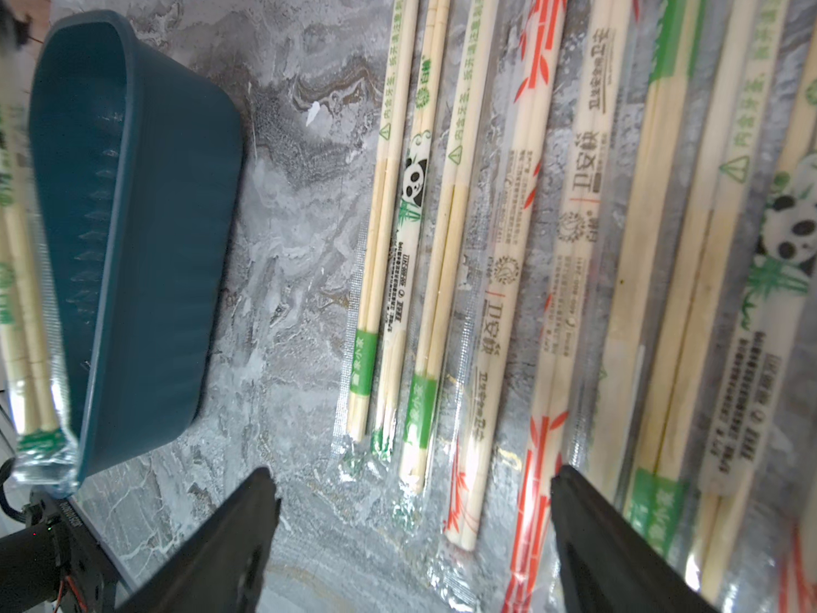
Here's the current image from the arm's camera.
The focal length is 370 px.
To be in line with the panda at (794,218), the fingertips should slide 10 centimetres right.
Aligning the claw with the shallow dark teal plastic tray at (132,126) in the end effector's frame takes 13 centimetres left and 7 centimetres up.
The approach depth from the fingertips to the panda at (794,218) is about 3 centimetres.
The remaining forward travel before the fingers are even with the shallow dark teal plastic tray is 11 centimetres.
